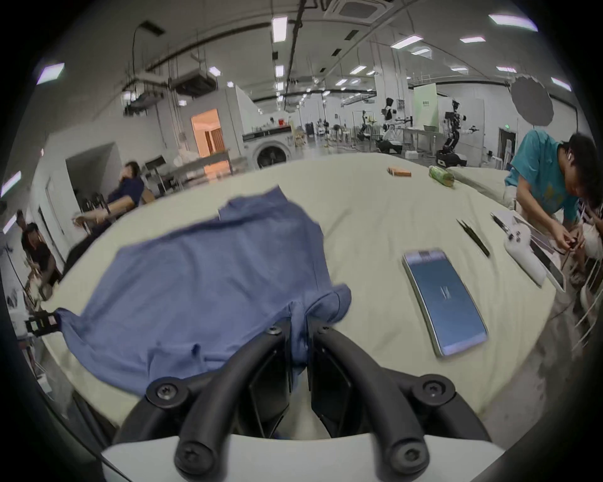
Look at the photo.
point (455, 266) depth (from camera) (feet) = 0.7
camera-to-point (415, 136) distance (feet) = 13.6
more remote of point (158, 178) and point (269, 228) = point (158, 178)
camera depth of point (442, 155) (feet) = 8.9
